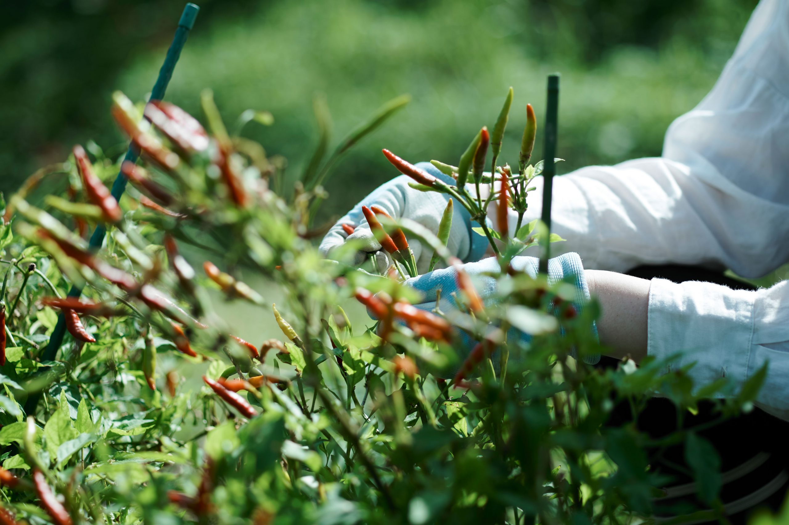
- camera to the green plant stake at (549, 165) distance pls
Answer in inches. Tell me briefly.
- It's 30.8 in away.
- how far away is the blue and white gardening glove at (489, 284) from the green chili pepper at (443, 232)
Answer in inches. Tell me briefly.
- Around 4.4 in.
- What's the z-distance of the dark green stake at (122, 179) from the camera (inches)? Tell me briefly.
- I'd estimate 40.2 in.
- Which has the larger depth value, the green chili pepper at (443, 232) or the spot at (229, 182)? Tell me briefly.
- Probably the green chili pepper at (443, 232).
